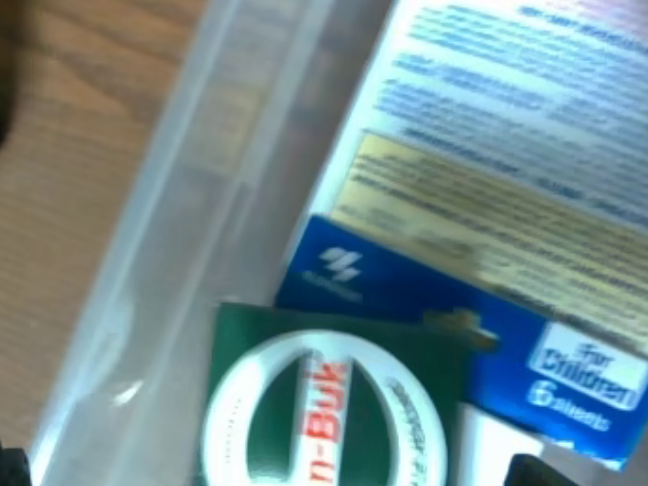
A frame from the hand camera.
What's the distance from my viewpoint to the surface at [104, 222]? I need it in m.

0.217

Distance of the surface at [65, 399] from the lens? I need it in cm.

21.4

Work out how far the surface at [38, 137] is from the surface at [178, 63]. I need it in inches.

2.4

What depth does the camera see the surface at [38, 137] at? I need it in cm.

22.3

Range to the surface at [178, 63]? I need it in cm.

21.7

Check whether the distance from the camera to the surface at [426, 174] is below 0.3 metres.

Yes

